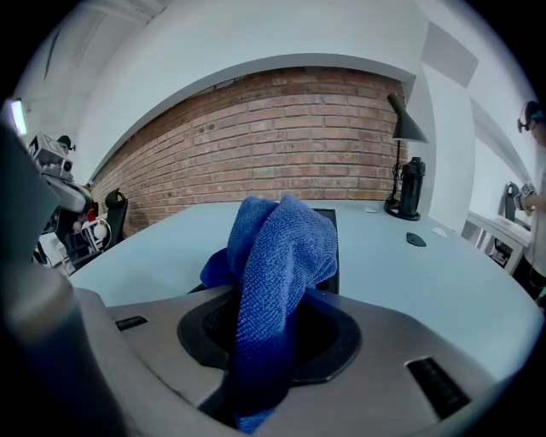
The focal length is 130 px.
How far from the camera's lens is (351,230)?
32.7 cm

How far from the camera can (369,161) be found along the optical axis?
521 millimetres

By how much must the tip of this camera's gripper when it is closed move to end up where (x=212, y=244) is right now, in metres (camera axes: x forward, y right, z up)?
(0.207, -0.153, -0.017)

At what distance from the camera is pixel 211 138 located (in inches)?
24.57

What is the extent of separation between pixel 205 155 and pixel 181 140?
0.237m

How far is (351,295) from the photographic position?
155 millimetres

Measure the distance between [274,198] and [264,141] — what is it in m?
0.297

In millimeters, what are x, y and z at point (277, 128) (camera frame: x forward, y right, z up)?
(553, 20, 432)

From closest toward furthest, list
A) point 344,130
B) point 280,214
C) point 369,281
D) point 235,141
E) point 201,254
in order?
point 280,214, point 369,281, point 201,254, point 344,130, point 235,141

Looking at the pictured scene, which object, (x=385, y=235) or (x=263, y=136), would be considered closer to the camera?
(x=385, y=235)

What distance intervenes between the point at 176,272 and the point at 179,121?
3.056ft

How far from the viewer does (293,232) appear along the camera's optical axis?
78 mm

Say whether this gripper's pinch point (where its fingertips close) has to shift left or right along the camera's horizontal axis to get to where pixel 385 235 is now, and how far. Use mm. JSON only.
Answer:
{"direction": "right", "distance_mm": 305}

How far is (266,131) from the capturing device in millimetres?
567

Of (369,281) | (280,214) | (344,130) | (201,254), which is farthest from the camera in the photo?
(344,130)

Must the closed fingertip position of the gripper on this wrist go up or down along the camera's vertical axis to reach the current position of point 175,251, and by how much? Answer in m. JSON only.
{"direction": "down", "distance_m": 0.036}

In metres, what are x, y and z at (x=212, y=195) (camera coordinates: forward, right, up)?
(0.746, -0.380, 0.139)

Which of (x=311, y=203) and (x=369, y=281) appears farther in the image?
(x=311, y=203)

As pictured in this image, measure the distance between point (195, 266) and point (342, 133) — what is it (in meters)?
0.748

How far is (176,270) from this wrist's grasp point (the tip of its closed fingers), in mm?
237

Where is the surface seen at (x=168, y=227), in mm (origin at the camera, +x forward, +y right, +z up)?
(441, -428, -41)

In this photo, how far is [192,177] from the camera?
2.399 feet

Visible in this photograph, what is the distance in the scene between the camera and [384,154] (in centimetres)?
49.1

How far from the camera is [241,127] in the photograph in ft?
1.898

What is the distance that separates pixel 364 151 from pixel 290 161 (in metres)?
0.374

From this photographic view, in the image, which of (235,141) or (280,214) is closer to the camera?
(280,214)

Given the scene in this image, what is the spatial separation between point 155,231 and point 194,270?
0.369 m
